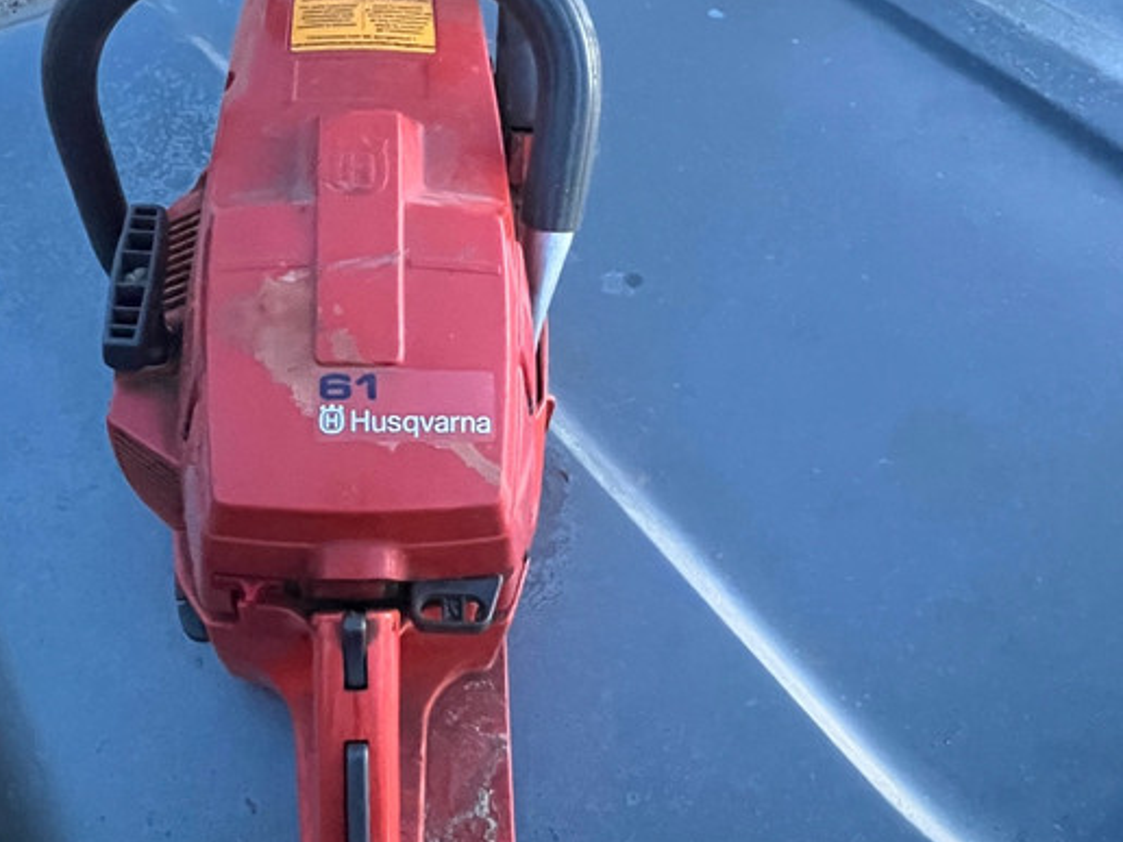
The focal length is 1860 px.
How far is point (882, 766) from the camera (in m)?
0.722
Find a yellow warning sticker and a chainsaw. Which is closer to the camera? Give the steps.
Yellow warning sticker: pixel (364, 20), depth ≈ 75.8 cm
Chainsaw: pixel (358, 353), depth ≈ 63.6 cm
Comparison: 63.6 < 75.8
Closer to the camera: chainsaw
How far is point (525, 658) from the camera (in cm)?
76.0
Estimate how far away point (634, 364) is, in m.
0.847
